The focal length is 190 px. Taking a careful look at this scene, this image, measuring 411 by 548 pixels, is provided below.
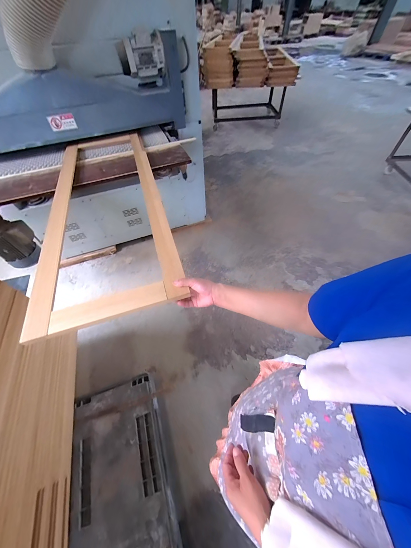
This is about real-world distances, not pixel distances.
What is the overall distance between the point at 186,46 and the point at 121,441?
209.4 cm

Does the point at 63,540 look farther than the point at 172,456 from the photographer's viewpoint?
No

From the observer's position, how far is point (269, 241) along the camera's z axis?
188.8 cm

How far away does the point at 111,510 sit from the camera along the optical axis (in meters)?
0.798

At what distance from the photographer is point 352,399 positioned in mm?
182

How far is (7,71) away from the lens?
848mm

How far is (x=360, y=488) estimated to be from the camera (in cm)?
16.4

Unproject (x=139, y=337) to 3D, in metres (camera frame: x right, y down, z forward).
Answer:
(-0.454, 0.441, 1.337)

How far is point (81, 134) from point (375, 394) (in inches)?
57.10

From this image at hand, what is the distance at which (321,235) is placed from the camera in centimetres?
200.6

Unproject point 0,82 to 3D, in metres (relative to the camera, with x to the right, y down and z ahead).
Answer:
(-0.926, -0.863, 0.870)

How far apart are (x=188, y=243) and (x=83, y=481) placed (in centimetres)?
165.2

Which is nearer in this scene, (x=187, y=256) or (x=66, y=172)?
(x=66, y=172)

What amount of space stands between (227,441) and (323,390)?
612 mm

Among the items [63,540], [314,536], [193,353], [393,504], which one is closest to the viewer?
[393,504]

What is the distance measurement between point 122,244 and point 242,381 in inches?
60.60

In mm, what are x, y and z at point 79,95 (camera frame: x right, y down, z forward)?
(-626, -890, 960)

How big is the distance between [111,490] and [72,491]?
0.160 metres

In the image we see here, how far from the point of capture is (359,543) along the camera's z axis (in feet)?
0.498

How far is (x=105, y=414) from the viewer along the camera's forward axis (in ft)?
3.218

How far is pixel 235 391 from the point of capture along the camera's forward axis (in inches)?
45.87

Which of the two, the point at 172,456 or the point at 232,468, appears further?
the point at 172,456

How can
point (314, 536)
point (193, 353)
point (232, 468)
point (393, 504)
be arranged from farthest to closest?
point (193, 353), point (232, 468), point (314, 536), point (393, 504)
